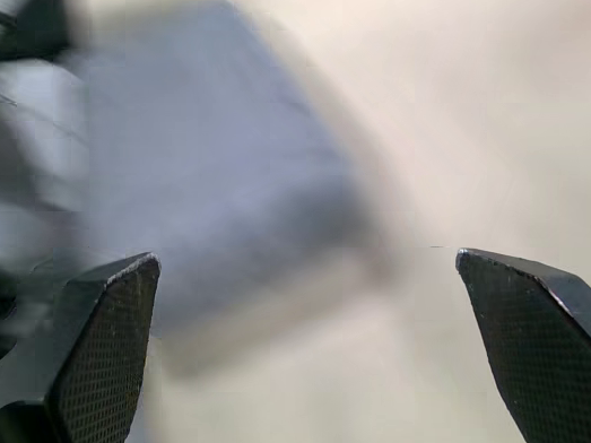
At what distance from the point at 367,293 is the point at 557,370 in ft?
0.368

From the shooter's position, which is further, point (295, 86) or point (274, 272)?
point (295, 86)

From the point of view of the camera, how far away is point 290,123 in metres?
0.222

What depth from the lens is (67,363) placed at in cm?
5.6

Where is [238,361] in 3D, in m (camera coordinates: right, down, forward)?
(-0.023, 0.056, 0.177)

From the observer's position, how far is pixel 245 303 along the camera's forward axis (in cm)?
18.7

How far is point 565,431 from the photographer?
6.7 centimetres

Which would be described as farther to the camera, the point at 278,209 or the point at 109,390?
the point at 278,209

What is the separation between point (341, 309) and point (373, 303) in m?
0.013

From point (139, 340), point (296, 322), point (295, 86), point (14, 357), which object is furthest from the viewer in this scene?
point (295, 86)

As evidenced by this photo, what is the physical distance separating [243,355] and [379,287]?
61mm

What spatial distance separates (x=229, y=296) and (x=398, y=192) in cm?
8.6

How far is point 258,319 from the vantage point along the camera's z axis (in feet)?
0.603

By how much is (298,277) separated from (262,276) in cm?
1.5

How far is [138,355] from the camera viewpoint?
0.082 m

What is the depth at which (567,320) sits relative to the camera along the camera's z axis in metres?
0.067

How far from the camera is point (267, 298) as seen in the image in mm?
187

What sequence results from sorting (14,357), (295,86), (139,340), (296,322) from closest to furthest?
(14,357) < (139,340) < (296,322) < (295,86)

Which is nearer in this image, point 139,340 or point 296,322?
point 139,340

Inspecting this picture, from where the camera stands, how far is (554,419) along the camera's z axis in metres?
0.070

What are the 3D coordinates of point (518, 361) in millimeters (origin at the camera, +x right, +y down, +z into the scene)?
(40, 25, 80)

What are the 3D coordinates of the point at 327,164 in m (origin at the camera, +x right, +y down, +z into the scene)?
(0.014, -0.026, 0.200)
